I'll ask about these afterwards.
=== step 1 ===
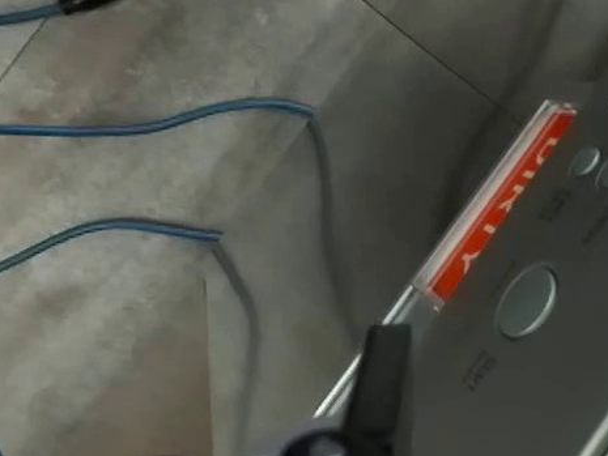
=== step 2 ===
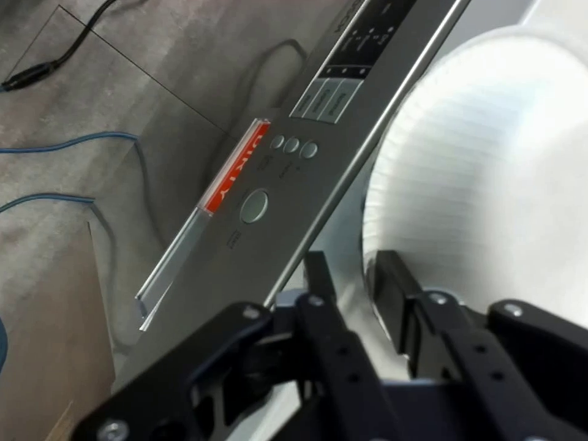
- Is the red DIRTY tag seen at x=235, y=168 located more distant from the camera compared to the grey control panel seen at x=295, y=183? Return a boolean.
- True
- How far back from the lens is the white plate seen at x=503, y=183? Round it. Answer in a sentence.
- The white plate seen at x=503, y=183 lies at roughly 6 in from the camera.
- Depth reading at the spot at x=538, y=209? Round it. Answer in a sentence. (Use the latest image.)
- The photo places the spot at x=538, y=209 at a depth of 6 in.
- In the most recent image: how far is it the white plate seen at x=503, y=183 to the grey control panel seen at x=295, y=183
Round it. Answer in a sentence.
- The actual distance between the white plate seen at x=503, y=183 and the grey control panel seen at x=295, y=183 is close to 4 in.
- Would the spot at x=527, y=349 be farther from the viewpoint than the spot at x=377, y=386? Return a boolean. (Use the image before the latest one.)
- True
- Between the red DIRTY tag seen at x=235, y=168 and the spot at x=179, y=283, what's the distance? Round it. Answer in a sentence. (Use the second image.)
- The direct distance between the red DIRTY tag seen at x=235, y=168 and the spot at x=179, y=283 works out to 3 in.
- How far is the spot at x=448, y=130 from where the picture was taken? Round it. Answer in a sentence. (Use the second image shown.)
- The camera's distance to the spot at x=448, y=130 comes out to 6 in.
